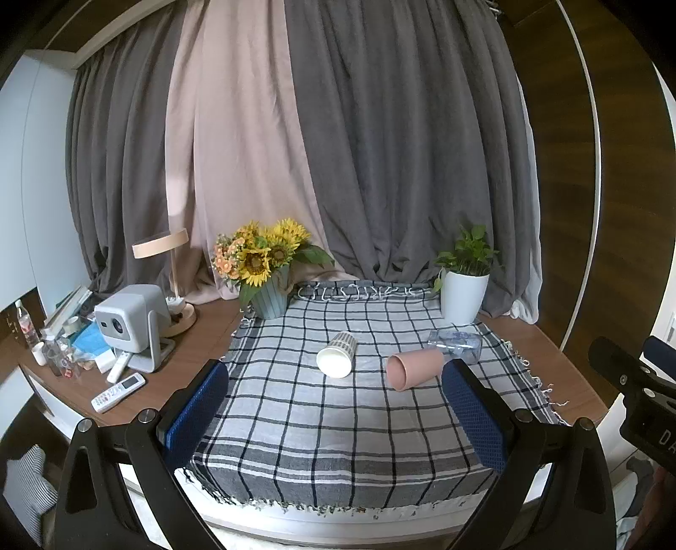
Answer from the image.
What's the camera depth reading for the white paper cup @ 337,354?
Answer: 497 mm
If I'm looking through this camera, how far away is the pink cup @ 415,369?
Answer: 447 mm
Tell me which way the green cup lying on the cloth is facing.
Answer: The cup isn't green; the cups lying there are pink, white patterned and clear.
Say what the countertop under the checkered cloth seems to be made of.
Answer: Wood or wood-look laminate.
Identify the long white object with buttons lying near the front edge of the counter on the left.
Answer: It is a remote control.
